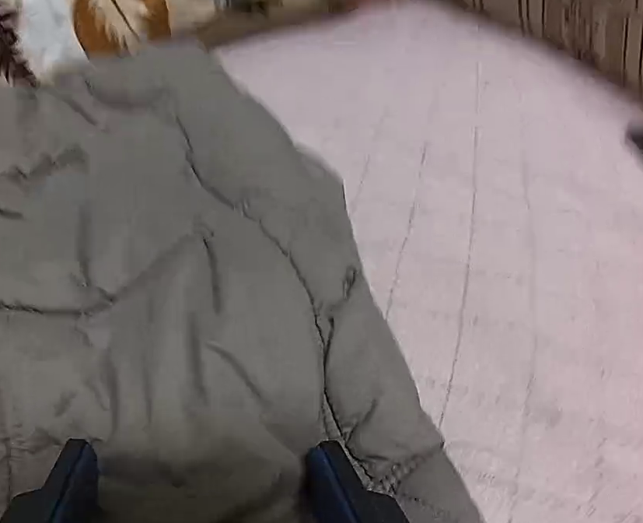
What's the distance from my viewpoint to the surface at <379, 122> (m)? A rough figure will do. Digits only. 0.34
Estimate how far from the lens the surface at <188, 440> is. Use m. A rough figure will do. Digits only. 0.10
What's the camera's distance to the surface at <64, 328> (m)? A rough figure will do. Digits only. 0.12
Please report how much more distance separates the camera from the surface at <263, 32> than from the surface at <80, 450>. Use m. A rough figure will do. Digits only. 0.44
